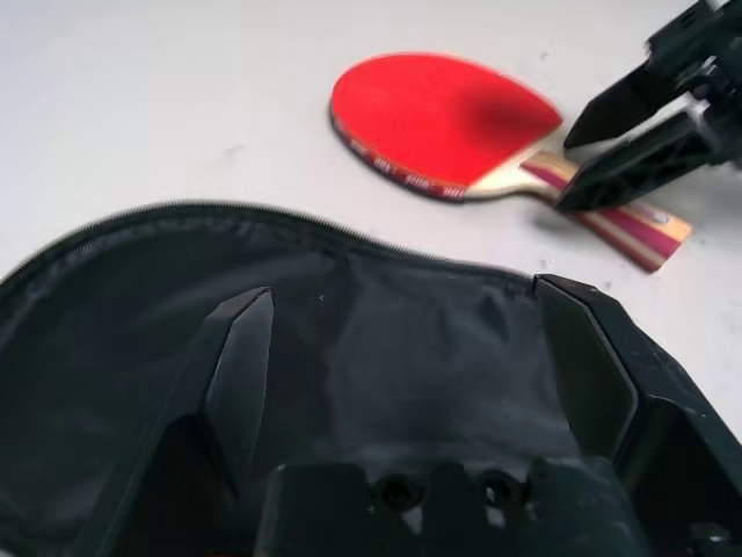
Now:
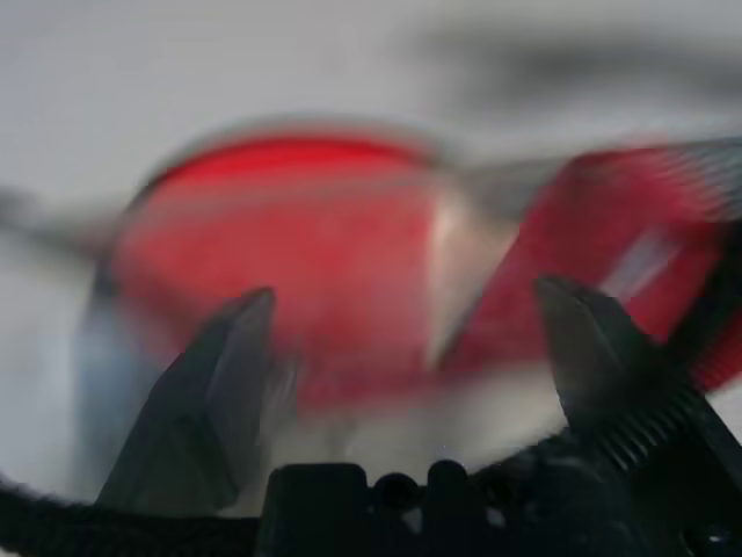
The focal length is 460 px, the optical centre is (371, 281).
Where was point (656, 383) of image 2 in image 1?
on the gripper
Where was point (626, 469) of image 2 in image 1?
on the gripper
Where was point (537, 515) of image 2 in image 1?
on the gripper
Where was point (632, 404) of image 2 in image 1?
on the gripper
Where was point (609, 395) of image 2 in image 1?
on the gripper
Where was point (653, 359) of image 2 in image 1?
on the gripper
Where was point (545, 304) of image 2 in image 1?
on the gripper
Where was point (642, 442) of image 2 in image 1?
on the gripper
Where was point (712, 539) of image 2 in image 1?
on the gripper
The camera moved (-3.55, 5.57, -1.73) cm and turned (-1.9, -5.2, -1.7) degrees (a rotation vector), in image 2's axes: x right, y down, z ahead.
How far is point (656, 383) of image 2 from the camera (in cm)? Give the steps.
In image 1: it moves with the camera, so can't triangulate
Depth ~ 7.5 cm
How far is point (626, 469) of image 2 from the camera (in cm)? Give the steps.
In image 1: it moves with the camera, so can't triangulate
Depth ~ 7.7 cm
